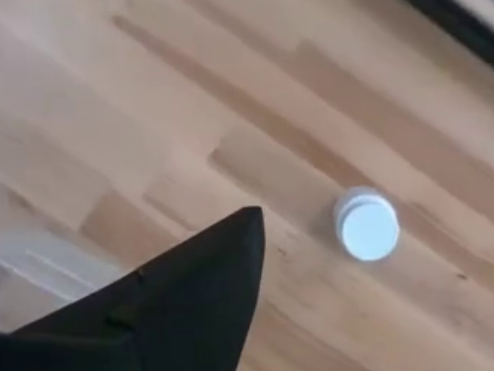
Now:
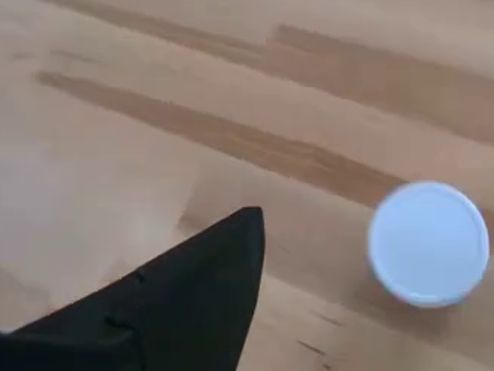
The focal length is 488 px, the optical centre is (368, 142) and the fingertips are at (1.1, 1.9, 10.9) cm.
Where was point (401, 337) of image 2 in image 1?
[332, 255]
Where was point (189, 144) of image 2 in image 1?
[222, 107]
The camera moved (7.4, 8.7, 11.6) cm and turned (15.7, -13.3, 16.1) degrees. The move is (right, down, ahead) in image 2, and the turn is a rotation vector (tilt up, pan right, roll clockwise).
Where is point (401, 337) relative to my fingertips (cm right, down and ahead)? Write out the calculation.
Match in image 1: (332, 255)
Lens distortion: small
With the camera's turn undone = (332, 255) rotated by (-15.7, 13.3, -16.1) degrees = (506, 402)
Disparity in x = 506 - 401 = 105 px
Pixels from centre = 506 - 368 = 138 px
Depth = (focal length × move right - pixels from centre × move ahead) / disparity = (488 × 7.4 - 138 × 11.6) / 105 = (3611.2 - 1600.8) / 105 = 2010.4 / 105 = 19.1 cm
Right of the camera = (x - centre x) × depth / focal length = (401 - 368) × 19.1 / 488 = 1.3 cm
Down from the camera = (y - centre y) × depth / focal length = (337 - 142) × 19.1 / 488 = 7.6 cm
Offset = (right, down, depth) - fingertips = (1.3, 7.6, 19.1) - (1.1, 1.9, 10.9) = (0.2, 5.7, 8.2) cm
Would closing now pinch that exact spot? no
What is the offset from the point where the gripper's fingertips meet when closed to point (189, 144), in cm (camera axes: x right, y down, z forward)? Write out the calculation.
Match in image 1: (222, 107)
Lens distortion: small
With the camera's turn undone = (222, 107) rotated by (-15.7, 13.3, -16.1) degrees = (351, 266)
Disparity in x = 351 - 189 = 162 px
Pixels from centre = 351 - 368 = -17 px
Depth = (focal length × move right - pixels from centre × move ahead) / disparity = (488 × 7.4 - (-17) × 11.6) / 162 = (3611.2 - (-197.2)) / 162 = 3808.4 / 162 = 23.5 cm
Right of the camera = (x - centre x) × depth / focal length = (189 - 368) × 23.5 / 488 = -8.6 cm
Down from the camera = (y - centre y) × depth / focal length = (144 - 142) × 23.5 / 488 = 0.1 cm
Offset = (right, down, depth) - fingertips = (-8.6, 0.1, 23.5) - (1.1, 1.9, 10.9) = (-9.7, -1.8, 12.6) cm
Would closing now pinch that exact spot? no
